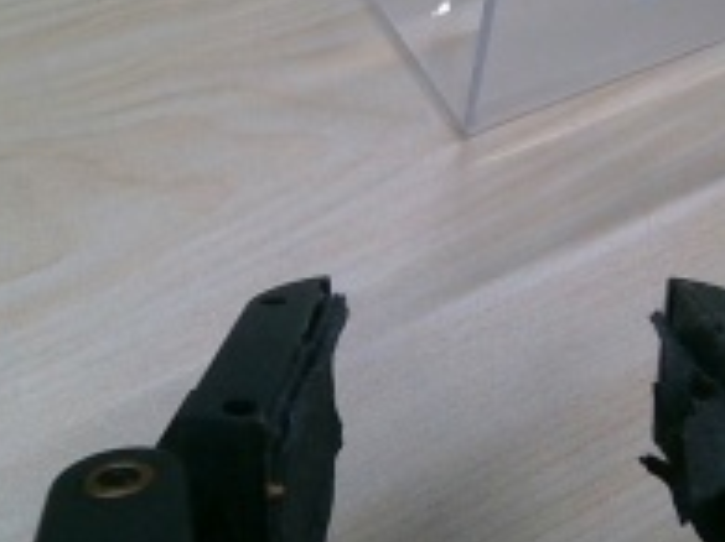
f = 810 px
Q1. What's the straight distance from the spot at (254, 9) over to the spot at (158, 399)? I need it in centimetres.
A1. 10.0 centimetres.

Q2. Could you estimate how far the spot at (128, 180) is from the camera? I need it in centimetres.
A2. 17.0 centimetres.

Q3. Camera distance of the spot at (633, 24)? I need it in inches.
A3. 6.7 inches.

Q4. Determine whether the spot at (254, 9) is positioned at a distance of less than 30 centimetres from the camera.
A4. Yep.

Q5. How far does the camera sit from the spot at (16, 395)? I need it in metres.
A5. 0.146 metres.

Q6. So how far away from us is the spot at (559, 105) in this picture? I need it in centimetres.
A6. 18.2 centimetres.

